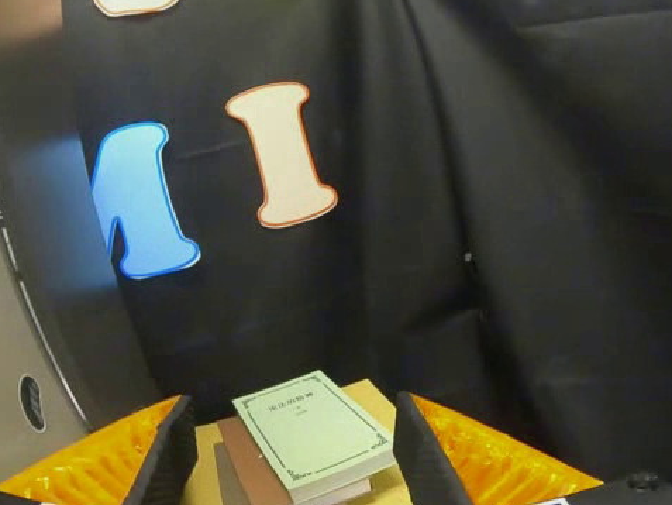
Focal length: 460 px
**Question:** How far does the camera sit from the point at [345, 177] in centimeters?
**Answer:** About 91.0cm.

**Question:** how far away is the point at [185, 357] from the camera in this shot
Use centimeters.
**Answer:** About 80.9cm.

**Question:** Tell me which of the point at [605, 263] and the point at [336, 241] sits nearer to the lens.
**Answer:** The point at [605, 263].

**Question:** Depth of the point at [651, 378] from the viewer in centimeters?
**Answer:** About 67.1cm.

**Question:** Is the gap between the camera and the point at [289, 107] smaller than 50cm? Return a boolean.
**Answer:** False

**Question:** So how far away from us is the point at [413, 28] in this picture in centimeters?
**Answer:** About 83.7cm.

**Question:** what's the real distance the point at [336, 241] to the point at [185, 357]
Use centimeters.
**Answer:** About 39.8cm.

